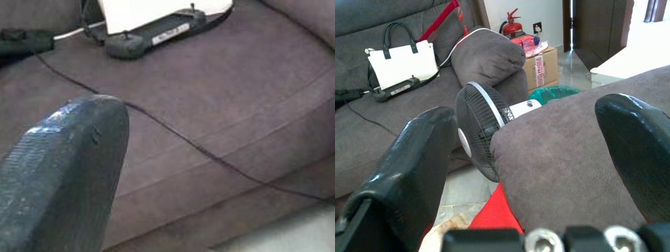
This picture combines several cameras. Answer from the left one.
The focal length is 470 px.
Depth estimate for the surface at <245, 16>, please.
(a) 46.3 cm
(b) 199.2 cm
(c) 96.0 cm
(d) 413.4 cm
c
Straight-line distance, the surface at <221, 38> to the surface at <222, 21>?
(a) 12.2 cm
(b) 7.7 cm
b
From where this photo was taken, how far away is the surface at <221, 38>?
(a) 157.4 cm
(b) 89.0 cm
b
depth of the surface at <217, 93>
(a) 79.8 cm
(b) 163.1 cm
(c) 233.1 cm
(d) 114.1 cm
a
